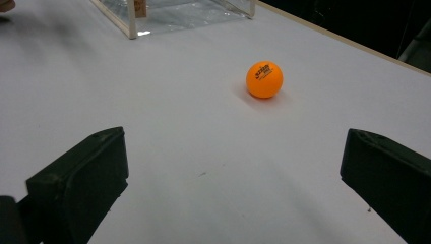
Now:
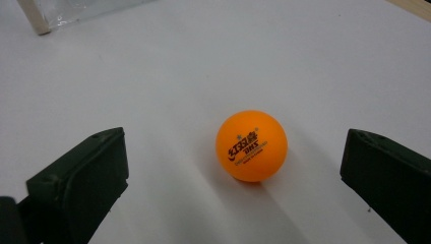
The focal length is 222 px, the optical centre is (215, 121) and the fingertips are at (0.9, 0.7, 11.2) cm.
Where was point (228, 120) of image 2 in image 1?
[252, 66]
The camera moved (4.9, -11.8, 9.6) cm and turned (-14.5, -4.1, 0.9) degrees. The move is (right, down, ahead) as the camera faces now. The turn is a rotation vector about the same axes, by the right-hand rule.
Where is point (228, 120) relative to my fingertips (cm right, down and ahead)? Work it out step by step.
Same point in image 1: (252, 66)
Lens distortion: small
With the camera's turn undone = (252, 66) rotated by (14.5, 4.1, -0.9) degrees = (272, -1)
Shift in y = -1 - 120 = -121 px
Pixels from centre = -1 - 121 = -122 px
Depth = (focal length * move down - pixels from centre * move ahead) / shift = (222 * (-11.8) - (-122) * 9.6) / (-121) = (-2619.6 - (-1171.2)) / (-121) = -1448.4 / (-121) = 12.0 cm
Right of the camera = (x - centre x) * depth / focal length = (228 - 215) * 12.0 / 222 = 0.7 cm
Down from the camera = (y - centre y) * depth / focal length = (120 - 121) * 12.0 / 222 = -0.1 cm
Offset = (right, down, depth) - fingertips = (0.7, -0.1, 12.0) - (0.9, 0.7, 11.2) = (-0.2, -0.8, 0.8) cm
Between the fingers? maybe
